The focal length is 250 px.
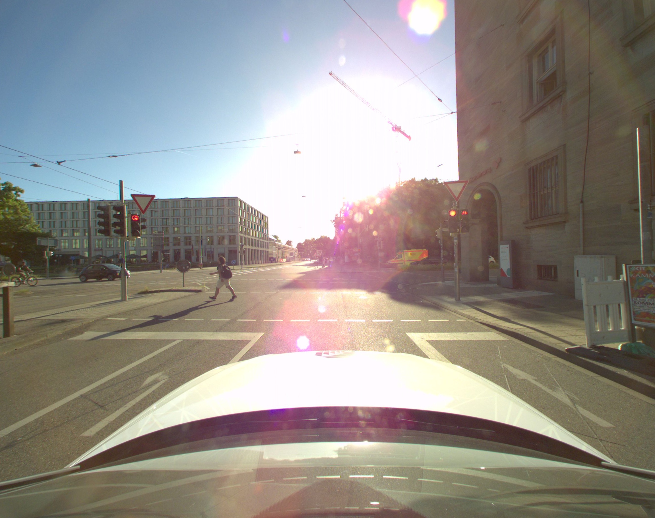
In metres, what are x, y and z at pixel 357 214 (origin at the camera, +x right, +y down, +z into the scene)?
(4.85, -8.07, 46.91)

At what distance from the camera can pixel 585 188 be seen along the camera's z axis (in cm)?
723

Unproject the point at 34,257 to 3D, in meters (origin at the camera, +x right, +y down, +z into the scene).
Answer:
(-45.39, -0.01, 37.37)

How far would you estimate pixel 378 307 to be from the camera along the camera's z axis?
309 inches

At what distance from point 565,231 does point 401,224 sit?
3471 centimetres

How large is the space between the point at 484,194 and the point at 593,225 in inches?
248

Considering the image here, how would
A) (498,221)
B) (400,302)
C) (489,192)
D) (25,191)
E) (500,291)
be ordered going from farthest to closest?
(25,191)
(489,192)
(498,221)
(500,291)
(400,302)

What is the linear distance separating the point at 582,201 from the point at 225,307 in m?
11.4

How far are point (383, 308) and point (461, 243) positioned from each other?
9.30 meters

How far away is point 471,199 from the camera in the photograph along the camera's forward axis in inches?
520

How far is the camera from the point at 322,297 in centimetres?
999

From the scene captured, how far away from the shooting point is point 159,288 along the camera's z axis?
45.2 feet

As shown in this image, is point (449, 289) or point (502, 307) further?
point (449, 289)

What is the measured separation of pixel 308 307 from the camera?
7.88 meters

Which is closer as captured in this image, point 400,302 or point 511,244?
point 400,302

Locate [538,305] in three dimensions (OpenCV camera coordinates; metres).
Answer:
(5.81, 1.34, 6.90)

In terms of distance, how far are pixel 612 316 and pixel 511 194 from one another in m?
8.12

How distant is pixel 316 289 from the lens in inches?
492

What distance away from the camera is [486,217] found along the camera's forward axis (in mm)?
13691

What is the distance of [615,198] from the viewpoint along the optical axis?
646 cm

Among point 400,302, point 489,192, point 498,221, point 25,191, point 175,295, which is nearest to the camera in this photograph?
point 400,302

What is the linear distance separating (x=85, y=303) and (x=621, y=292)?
48.2 feet

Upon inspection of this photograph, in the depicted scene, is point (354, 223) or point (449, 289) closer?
point (449, 289)
